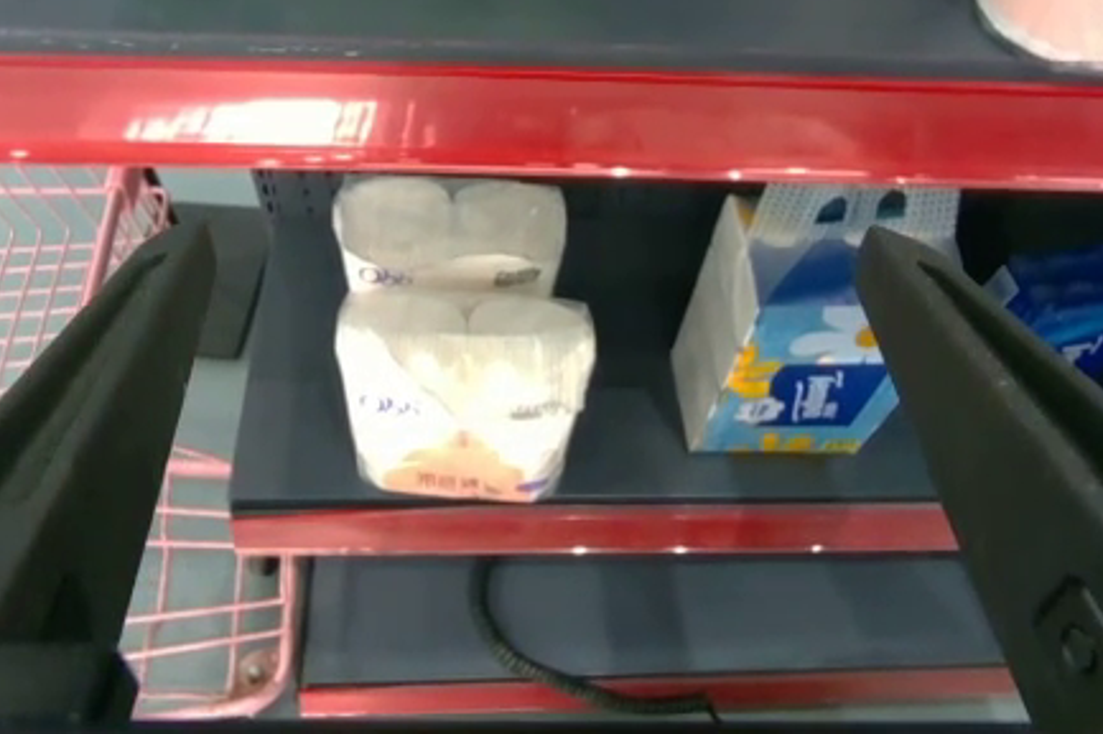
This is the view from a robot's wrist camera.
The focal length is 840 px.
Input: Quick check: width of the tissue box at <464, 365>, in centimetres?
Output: 16.1 cm.
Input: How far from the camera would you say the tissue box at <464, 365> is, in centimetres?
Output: 54.7 cm.
